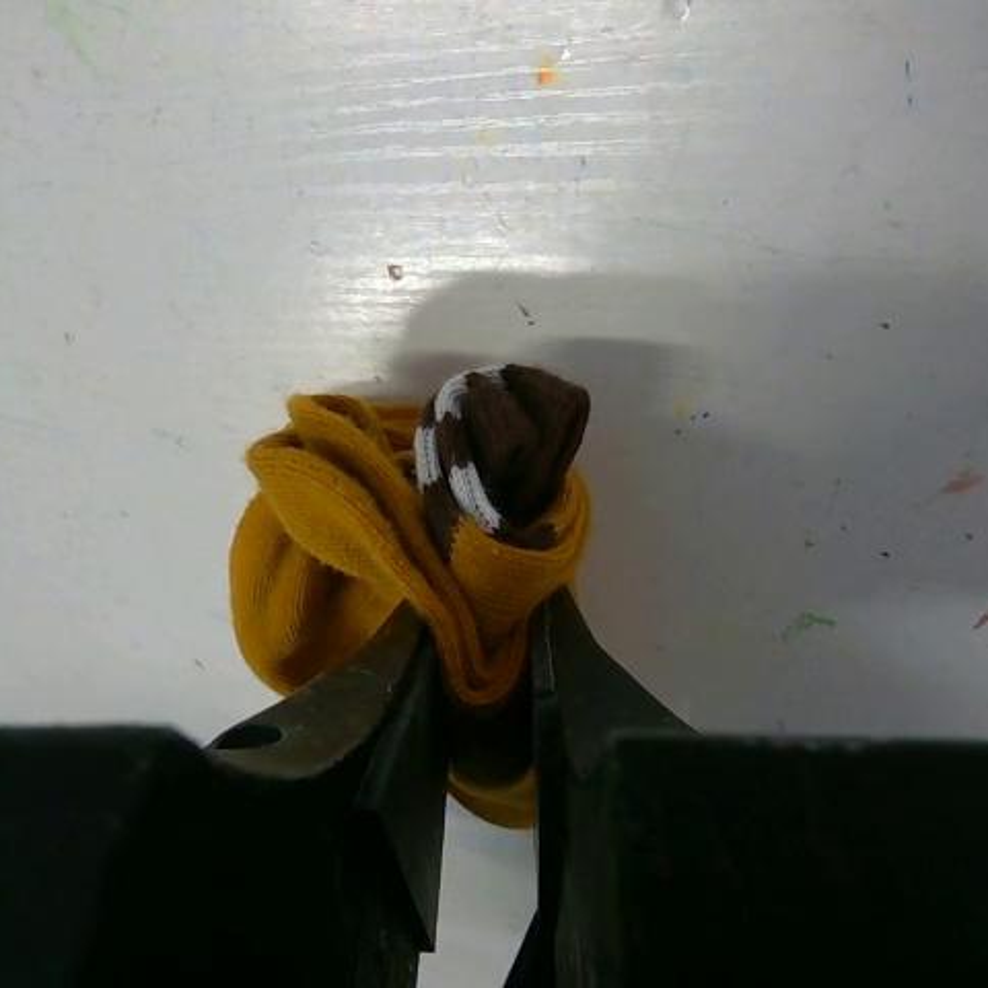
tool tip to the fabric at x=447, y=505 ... 1.2 in.
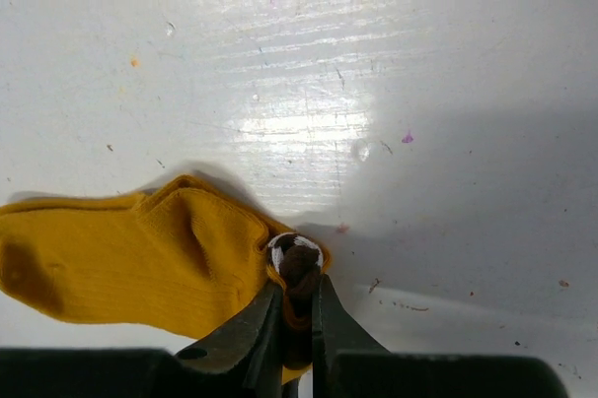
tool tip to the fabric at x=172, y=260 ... 2.6 in.
